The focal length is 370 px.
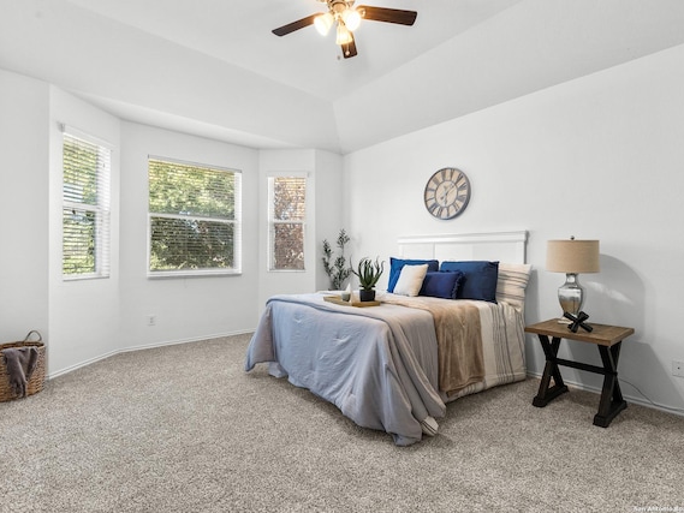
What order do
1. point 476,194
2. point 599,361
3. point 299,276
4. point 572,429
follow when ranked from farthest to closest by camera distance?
point 299,276 → point 476,194 → point 599,361 → point 572,429

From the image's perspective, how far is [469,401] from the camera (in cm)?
281

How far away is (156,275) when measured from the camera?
460 cm

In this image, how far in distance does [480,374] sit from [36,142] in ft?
13.9

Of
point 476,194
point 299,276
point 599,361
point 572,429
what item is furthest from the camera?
point 299,276

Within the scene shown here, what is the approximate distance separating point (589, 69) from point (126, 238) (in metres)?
4.94

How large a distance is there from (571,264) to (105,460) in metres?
3.22

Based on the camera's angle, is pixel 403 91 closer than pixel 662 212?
No

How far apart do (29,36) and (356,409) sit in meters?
3.74

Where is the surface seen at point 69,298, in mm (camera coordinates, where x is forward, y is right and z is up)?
(3672, -2623, -405)

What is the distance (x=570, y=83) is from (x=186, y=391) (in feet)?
13.6

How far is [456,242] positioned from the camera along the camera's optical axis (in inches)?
160

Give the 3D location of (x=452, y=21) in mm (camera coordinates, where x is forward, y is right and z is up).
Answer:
(2999, 899, 1908)

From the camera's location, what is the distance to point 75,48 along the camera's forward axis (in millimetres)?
3174

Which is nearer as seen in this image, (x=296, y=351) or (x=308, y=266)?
(x=296, y=351)

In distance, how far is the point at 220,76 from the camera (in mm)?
3832

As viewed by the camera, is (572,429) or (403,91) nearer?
(572,429)

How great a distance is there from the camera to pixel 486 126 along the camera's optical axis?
3.83 m

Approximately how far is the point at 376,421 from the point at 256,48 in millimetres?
3293

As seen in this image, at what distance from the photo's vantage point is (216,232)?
5.14 meters

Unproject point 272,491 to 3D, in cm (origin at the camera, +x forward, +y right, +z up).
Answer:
(176, -32, -110)

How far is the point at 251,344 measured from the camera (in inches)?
139

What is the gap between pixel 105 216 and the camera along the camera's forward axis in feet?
13.7
